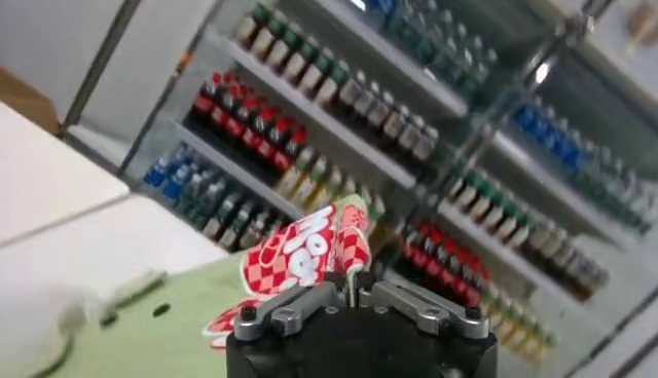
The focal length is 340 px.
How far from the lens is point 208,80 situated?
4.150ft

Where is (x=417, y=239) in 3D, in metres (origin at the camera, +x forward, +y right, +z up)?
(1.398, 0.365, -0.186)

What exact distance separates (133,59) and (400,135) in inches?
59.22

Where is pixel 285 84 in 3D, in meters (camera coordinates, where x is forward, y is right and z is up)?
(1.255, -0.163, 0.407)

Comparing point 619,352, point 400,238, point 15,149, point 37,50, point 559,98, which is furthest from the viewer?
point 619,352

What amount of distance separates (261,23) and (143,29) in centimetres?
94.3

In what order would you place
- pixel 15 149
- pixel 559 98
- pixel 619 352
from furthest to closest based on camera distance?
pixel 619 352 → pixel 559 98 → pixel 15 149

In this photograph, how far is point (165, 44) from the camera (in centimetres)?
179.8

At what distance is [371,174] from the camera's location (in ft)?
5.30

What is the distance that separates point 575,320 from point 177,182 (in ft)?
5.97

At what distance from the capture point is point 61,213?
1.480ft

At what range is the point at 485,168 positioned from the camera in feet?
5.30

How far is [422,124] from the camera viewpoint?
1344 millimetres

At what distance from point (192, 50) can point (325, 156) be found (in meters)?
0.70

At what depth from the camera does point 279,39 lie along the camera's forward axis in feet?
4.12

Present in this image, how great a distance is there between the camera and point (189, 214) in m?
1.33

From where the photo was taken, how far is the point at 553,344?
59.24 inches

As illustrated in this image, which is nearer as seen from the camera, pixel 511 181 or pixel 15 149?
pixel 15 149

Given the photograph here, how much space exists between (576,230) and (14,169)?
2138mm

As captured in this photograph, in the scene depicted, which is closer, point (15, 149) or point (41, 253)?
point (41, 253)

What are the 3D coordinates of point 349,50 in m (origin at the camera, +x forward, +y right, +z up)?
(1.514, 0.088, 0.643)

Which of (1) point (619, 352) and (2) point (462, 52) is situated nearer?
(2) point (462, 52)

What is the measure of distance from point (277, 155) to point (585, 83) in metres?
1.36
